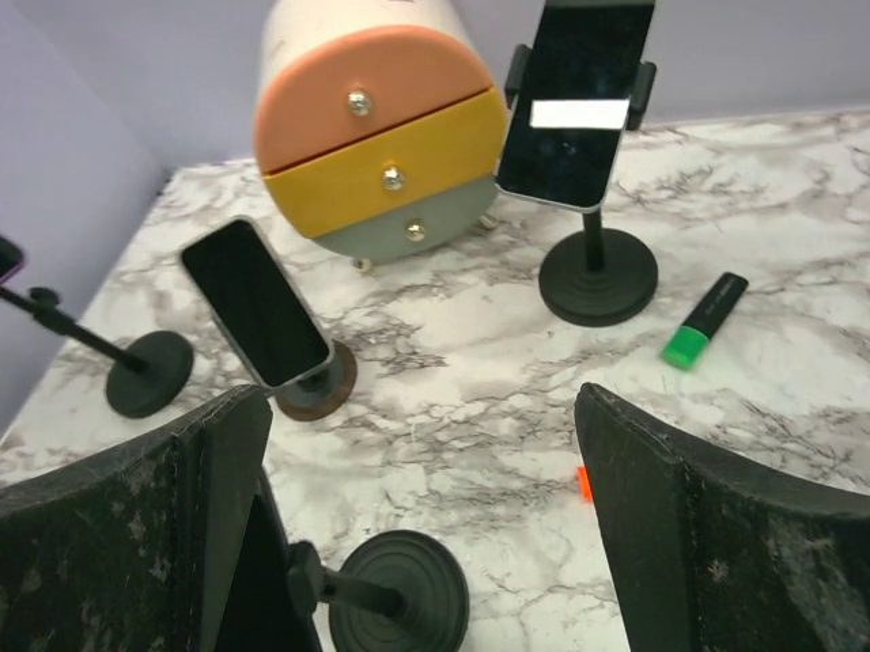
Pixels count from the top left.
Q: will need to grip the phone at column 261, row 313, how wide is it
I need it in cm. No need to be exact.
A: 8 cm
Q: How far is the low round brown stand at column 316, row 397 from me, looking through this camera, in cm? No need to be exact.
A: 53 cm
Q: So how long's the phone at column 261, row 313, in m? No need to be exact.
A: 0.15 m
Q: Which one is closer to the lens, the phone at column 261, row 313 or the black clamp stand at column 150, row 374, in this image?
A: the phone
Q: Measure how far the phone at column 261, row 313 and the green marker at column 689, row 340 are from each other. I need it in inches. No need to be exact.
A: 15 in
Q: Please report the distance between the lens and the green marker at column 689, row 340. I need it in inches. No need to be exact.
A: 18 in
